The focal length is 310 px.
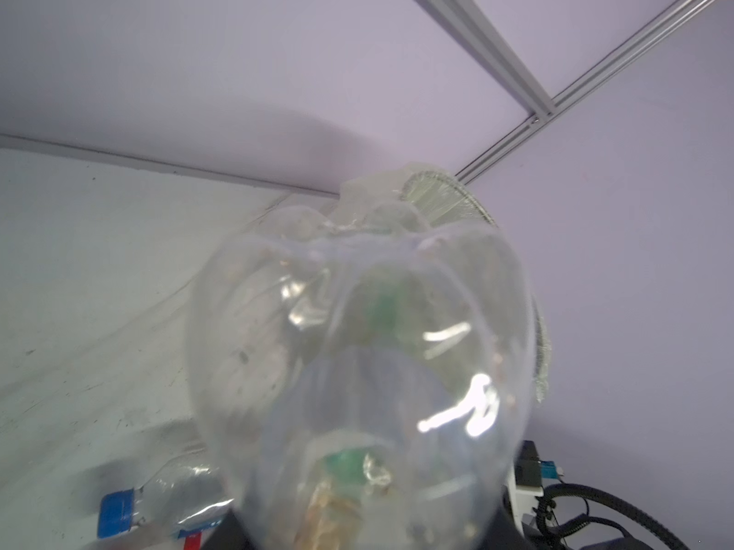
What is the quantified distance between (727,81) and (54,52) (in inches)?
37.68

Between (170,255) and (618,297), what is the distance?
32.46 inches

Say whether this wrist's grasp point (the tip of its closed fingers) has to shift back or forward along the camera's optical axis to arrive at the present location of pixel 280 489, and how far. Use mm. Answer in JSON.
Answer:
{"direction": "back", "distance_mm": 25}

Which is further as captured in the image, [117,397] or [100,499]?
[117,397]

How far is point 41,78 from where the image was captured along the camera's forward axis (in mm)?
328

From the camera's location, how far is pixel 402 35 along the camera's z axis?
41.1 centimetres

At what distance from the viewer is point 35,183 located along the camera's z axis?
35.2 cm

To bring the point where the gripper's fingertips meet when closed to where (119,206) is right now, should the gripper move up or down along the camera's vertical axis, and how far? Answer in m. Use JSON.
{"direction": "up", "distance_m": 0.132}

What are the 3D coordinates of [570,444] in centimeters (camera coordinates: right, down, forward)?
(47.7, 37.3, 72.9)

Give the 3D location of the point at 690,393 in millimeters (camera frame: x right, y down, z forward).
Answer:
(604, 207, 578)

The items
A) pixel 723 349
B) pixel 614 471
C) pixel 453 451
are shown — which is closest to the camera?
pixel 453 451

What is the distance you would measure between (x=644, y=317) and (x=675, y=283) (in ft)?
0.264

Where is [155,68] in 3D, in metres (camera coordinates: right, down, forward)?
(-0.245, -0.225, 0.355)

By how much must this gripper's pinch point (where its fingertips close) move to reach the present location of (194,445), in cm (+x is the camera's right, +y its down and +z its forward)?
(-19.6, 13.2, 25.8)

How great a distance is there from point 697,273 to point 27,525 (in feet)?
3.139

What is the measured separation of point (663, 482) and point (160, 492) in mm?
869

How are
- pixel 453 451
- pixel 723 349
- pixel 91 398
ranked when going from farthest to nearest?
pixel 723 349 → pixel 91 398 → pixel 453 451

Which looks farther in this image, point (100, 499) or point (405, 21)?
point (405, 21)

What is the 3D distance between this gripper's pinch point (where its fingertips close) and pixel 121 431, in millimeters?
352

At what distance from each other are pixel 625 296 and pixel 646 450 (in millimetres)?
294

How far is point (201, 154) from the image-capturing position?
1.617 ft

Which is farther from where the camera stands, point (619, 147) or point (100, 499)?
point (619, 147)

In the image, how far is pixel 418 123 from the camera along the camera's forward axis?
1.947 feet

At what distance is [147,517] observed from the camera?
1.007 ft

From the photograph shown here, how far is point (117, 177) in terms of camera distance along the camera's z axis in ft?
1.349

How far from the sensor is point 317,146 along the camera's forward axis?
56.3cm

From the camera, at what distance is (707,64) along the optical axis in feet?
1.750
